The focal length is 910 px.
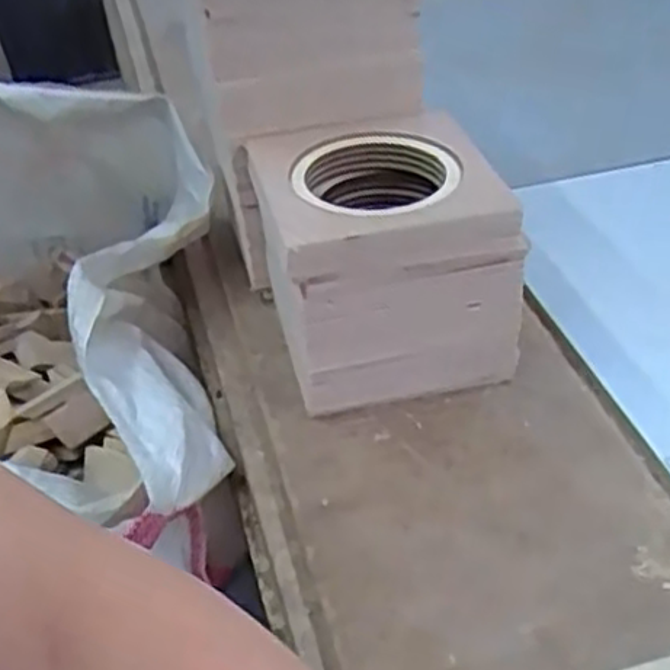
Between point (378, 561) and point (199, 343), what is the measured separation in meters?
0.262

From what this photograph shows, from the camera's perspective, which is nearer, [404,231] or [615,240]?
[404,231]

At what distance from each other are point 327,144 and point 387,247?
10.5cm

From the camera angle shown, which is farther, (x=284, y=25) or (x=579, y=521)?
(x=284, y=25)

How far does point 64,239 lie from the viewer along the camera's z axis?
0.829m

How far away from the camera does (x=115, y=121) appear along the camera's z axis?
0.689 meters

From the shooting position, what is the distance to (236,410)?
1.846 ft

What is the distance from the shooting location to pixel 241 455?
1.747 ft

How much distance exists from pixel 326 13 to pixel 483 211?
0.141 metres

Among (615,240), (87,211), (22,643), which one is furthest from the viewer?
(87,211)

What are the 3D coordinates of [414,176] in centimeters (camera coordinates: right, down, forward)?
(4.7, -9.2, 53.7)

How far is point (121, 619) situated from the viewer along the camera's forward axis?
0.879 ft

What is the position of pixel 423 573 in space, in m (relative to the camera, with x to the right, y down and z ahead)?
(0.043, 0.116, 0.433)

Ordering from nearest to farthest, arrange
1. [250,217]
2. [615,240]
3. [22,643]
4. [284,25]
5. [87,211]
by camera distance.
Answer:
[22,643], [284,25], [250,217], [615,240], [87,211]

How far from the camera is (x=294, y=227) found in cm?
46.4

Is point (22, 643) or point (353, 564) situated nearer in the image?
point (22, 643)

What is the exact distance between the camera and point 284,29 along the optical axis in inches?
19.58

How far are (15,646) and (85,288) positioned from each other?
1.014ft

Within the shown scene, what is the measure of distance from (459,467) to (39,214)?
47.0 cm

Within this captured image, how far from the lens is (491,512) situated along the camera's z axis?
1.492 ft

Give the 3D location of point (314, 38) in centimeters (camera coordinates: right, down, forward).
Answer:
(-1.1, -15.9, 50.0)

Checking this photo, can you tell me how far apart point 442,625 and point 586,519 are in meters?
0.096

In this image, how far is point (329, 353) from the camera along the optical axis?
498mm
